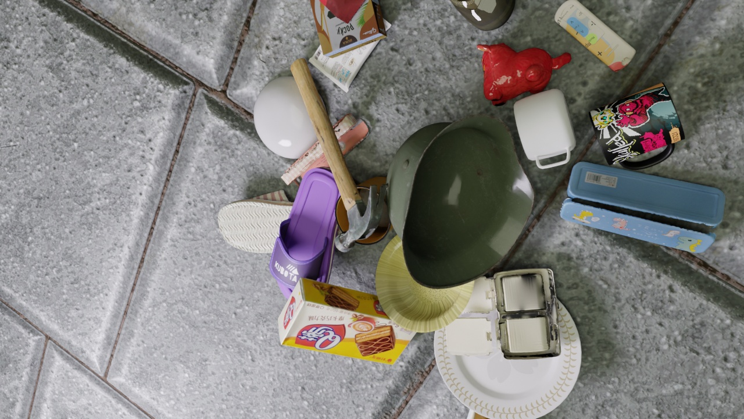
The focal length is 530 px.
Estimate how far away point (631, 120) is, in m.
0.707
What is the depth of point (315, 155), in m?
0.916
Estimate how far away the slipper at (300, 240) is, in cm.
93.5
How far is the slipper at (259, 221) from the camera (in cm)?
101.8
